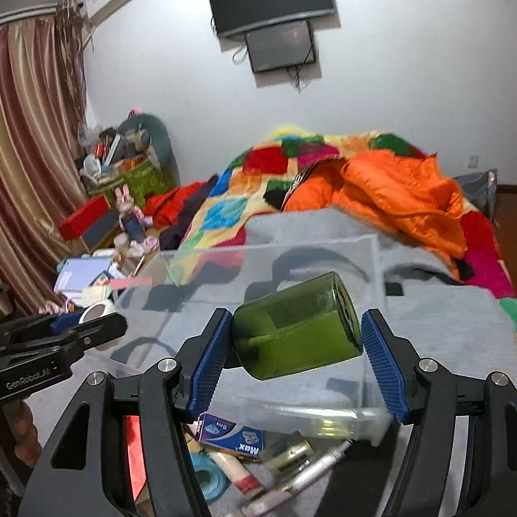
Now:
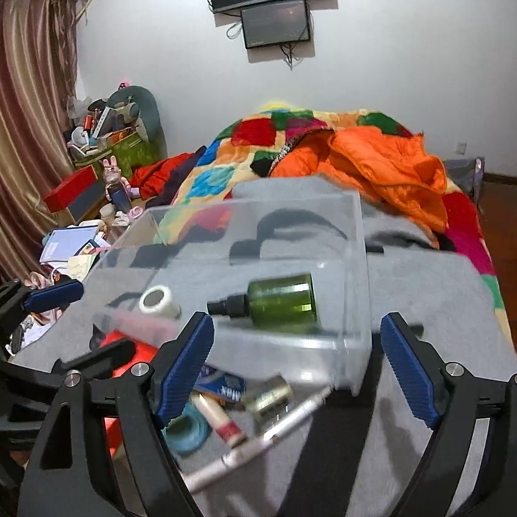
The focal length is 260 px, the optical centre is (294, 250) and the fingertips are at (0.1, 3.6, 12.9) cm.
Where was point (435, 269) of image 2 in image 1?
[457, 306]
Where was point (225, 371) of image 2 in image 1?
[243, 425]
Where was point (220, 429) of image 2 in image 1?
[239, 482]
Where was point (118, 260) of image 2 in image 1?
[131, 301]
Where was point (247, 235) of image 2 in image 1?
[262, 277]
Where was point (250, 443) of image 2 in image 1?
[268, 495]
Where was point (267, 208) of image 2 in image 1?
[282, 248]
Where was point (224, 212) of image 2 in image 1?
[237, 253]
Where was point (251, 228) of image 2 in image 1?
[266, 269]
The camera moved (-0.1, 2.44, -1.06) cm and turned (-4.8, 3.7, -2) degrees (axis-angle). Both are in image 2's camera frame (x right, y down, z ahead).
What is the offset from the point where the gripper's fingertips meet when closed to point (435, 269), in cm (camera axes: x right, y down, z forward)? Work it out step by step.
Match in image 1: (457, 306)
Lens distortion: too large to triangulate
Depth by eye ~ 25.1 cm
Right of the camera ~ 15.3 cm
Down from the camera ~ 2.1 cm
From the fingertips = (right, down, depth) - fingertips = (15.3, 2.1, 25.1) - (0.1, 3.6, 12.9) = (15.2, -1.5, 12.2) cm
Would the fingertips close on that exact spot? no
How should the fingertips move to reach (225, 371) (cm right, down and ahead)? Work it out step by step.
Match in image 1: (243, 425)
Lens distortion: too large to triangulate
Depth by eye ~ 17.9 cm
Right of the camera ~ -5.3 cm
Down from the camera ~ 9.3 cm
From the fingertips = (right, down, depth) - fingertips = (-5.3, 9.3, 17.9) - (0.1, 3.6, 12.9) = (-5.4, 5.7, 5.0) cm
Would the fingertips close on that exact spot? no
